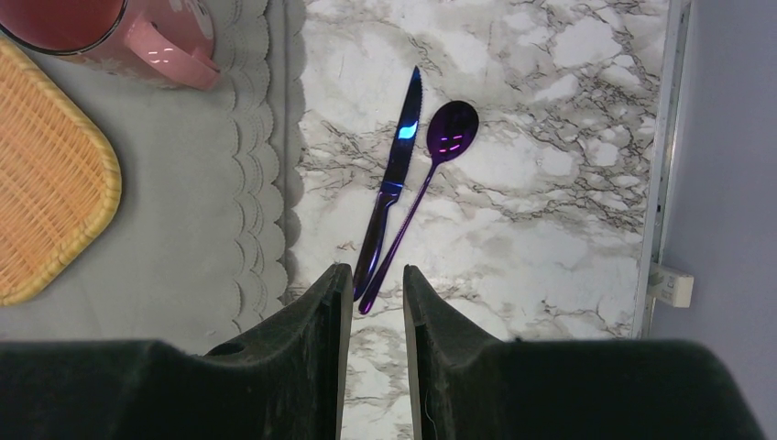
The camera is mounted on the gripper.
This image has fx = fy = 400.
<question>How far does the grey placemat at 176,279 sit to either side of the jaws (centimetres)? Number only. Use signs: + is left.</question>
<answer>+19.0</answer>
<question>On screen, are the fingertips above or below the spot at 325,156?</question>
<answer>below</answer>
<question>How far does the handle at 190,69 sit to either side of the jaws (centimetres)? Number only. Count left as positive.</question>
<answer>+11.8</answer>
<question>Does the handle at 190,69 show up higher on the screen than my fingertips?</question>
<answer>yes</answer>
